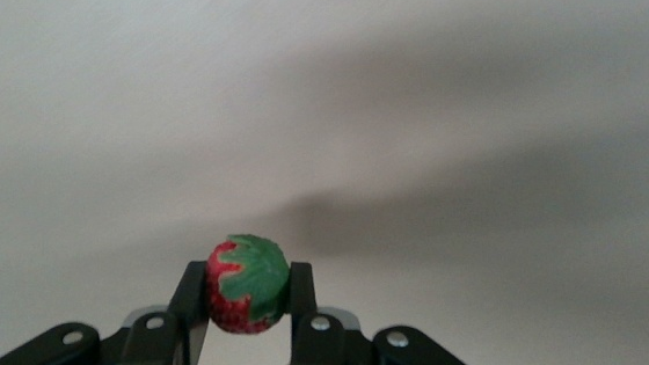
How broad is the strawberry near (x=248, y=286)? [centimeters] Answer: 2.5 centimeters
